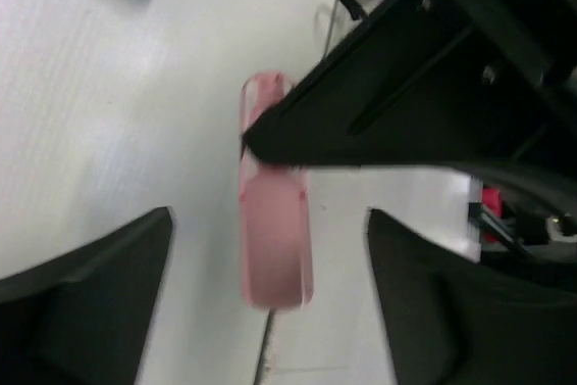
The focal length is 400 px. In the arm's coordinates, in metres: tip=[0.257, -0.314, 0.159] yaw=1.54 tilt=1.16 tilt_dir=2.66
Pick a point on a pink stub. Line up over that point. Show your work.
Pink stub: at (274, 248)
Where the gripper would land: (103, 215)
Offset right in the image: about -0.012 m, after correcting for the viewing angle (in raw pixels, the point is right of the landing spot)
Offset up in the image: about -0.009 m
Image right, in the arm's axes = (cos(yaw), sin(yaw)) = (cos(1.54), sin(1.54)) = (0.031, 1.000)
Image up, in the arm's axes = (-sin(yaw), cos(yaw)) = (-1.000, 0.031)
Move = offset right * image right + offset up * image up = -0.012 * (0.031, 1.000) + (-0.009) * (-1.000, 0.031) = (0.009, -0.012) m
New position = tip + move = (0.257, -0.314) + (0.009, -0.012) = (0.266, -0.326) m
Distance to move = sqrt(0.009^2 + (-0.012)^2) = 0.015 m
Already lined up (within 0.02 m)? 0.015 < 0.02, so yes
